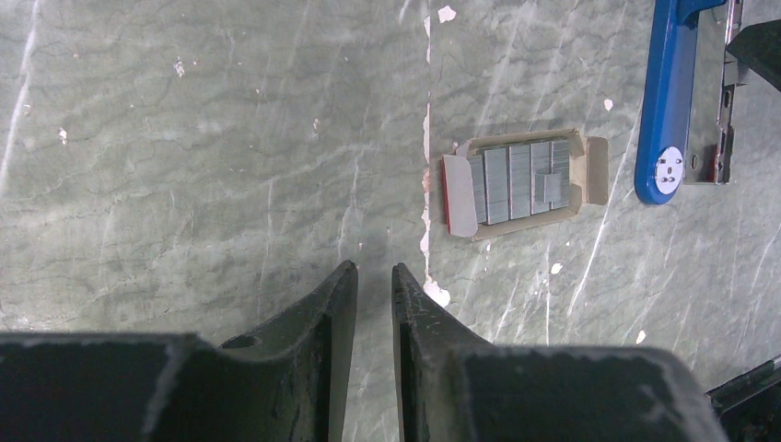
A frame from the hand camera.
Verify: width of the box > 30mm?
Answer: yes
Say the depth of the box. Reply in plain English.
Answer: The box sits about 202mm away.
